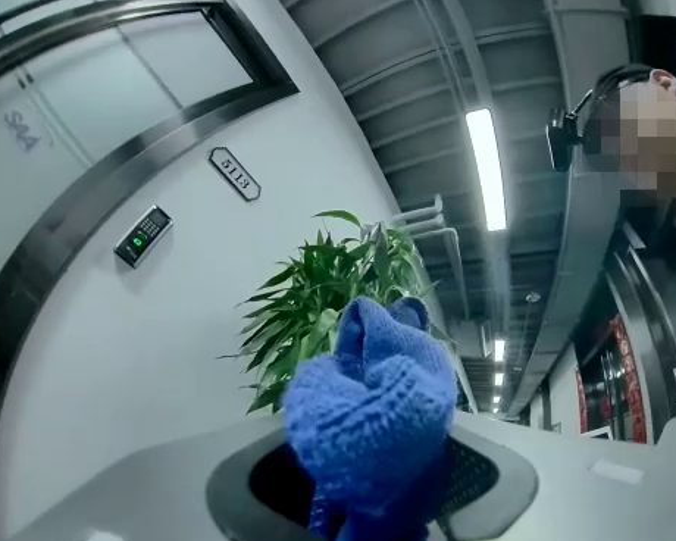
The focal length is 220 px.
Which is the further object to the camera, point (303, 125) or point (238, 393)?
point (303, 125)

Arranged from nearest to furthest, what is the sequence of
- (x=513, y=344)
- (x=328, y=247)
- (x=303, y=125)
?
(x=328, y=247)
(x=303, y=125)
(x=513, y=344)

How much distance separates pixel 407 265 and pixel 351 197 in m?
1.15

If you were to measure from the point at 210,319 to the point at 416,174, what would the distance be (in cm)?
220.9

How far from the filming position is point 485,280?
2.75m

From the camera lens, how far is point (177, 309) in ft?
2.03

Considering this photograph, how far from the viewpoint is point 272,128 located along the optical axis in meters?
1.07

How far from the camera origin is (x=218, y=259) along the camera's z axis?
763mm

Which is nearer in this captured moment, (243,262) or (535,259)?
(243,262)

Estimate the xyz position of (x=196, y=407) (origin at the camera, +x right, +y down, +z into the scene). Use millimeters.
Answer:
(-468, 420, 577)

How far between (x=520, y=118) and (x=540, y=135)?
0.24 metres

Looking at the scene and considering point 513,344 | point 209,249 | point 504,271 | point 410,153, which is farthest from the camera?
point 513,344

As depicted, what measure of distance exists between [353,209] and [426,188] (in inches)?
43.92

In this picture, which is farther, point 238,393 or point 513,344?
point 513,344

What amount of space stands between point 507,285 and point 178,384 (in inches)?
140.46

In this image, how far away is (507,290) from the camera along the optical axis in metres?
2.69

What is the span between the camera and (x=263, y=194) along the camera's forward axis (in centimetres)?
97.5

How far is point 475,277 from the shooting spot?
2795mm

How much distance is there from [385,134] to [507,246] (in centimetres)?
190.8

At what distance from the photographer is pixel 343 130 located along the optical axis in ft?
5.50

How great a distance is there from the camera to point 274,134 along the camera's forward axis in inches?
42.23

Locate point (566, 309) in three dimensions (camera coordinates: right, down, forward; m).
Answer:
(3.207, 0.457, 2.153)

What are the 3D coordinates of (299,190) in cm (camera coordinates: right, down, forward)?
(-20.9, -42.5, 116.6)
